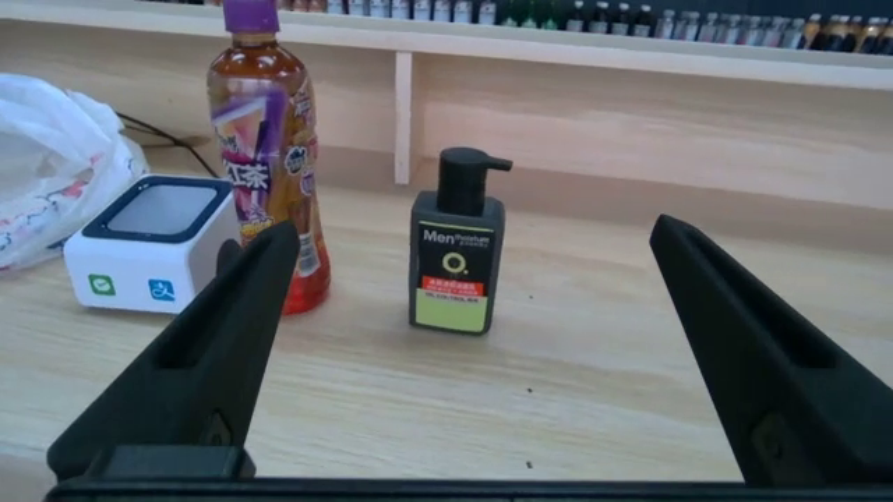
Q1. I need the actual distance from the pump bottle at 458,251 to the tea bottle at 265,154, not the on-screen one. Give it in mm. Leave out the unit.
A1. 138

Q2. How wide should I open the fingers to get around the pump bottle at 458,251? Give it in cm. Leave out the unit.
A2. 6.2

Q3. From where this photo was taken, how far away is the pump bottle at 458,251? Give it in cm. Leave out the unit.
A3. 30.6

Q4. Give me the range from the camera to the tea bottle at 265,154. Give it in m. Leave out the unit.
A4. 0.284

